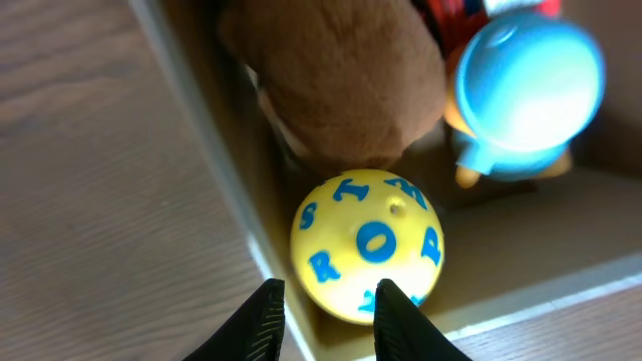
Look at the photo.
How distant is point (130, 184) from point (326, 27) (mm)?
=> 176 mm
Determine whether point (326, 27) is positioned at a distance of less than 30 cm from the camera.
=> yes
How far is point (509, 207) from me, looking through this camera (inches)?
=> 7.6 in
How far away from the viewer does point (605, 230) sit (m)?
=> 0.145 m
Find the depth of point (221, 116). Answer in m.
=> 0.122 m
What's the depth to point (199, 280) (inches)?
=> 9.4 in
